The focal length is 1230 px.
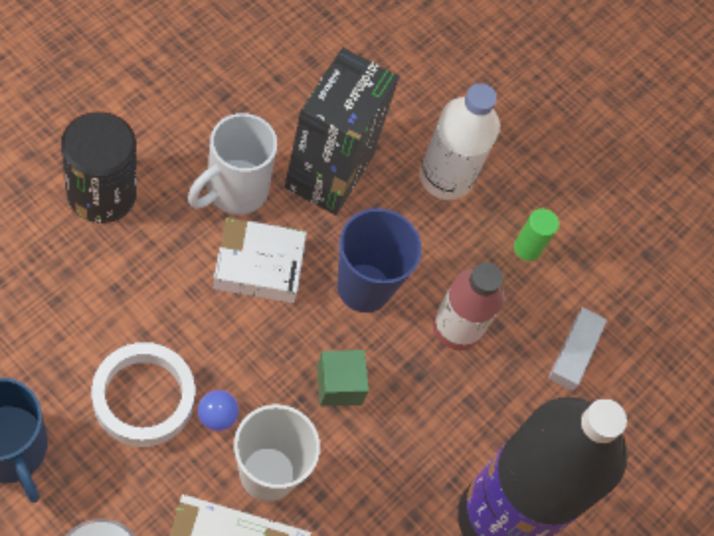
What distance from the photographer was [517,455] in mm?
1023

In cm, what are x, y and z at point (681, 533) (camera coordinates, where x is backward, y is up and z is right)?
(-124.6, -26.3, 32.2)

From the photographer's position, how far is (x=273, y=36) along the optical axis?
1426 mm

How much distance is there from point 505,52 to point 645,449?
49.5 cm

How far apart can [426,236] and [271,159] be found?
20.3 centimetres

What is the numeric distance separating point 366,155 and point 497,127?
0.464 ft

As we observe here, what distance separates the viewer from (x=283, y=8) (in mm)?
1445

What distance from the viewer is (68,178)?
4.040 ft

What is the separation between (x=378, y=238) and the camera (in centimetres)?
127.1

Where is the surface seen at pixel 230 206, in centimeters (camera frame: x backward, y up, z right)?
(-130.6, 6.5, -13.5)

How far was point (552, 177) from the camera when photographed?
1402 mm

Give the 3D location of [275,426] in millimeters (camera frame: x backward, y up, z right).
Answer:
(-1169, -150, -77)

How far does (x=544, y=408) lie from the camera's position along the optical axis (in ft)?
3.34

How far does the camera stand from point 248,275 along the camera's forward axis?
49.61 inches

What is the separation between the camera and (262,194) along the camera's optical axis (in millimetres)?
1304
